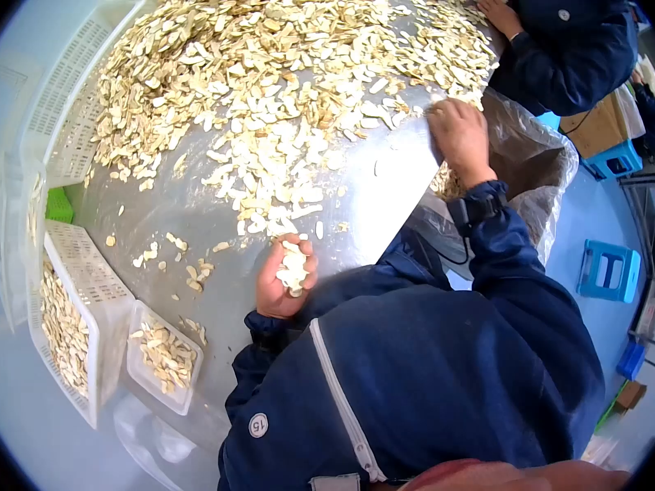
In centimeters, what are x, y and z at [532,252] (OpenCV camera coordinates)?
(30.3, 1.3, 28.2)

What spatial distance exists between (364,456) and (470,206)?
375 millimetres

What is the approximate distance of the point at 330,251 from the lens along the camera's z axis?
42.4 centimetres

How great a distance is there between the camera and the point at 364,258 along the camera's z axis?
0.43 m

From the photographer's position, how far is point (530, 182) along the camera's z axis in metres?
0.68

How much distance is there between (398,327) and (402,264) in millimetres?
209

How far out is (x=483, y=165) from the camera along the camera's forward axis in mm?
341

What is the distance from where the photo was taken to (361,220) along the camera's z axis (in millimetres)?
419

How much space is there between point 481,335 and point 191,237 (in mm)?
478

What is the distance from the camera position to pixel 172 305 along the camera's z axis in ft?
1.48

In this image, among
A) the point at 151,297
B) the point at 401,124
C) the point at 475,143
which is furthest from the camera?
the point at 151,297

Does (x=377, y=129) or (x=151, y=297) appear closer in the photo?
(x=377, y=129)

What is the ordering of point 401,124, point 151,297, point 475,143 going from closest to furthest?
point 475,143 → point 401,124 → point 151,297

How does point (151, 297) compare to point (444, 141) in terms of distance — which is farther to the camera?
point (151, 297)

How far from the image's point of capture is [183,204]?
430 mm

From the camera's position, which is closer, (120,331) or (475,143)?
(475,143)

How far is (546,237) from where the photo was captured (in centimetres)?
42.7

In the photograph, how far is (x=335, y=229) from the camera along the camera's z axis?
420 mm

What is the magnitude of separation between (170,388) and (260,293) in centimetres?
40.9

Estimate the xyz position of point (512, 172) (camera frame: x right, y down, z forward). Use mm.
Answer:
(673, -259, 704)

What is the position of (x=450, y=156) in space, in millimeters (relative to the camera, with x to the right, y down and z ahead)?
(207, -150, 371)

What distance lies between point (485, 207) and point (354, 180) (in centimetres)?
22.3

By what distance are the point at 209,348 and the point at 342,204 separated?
39.4 centimetres
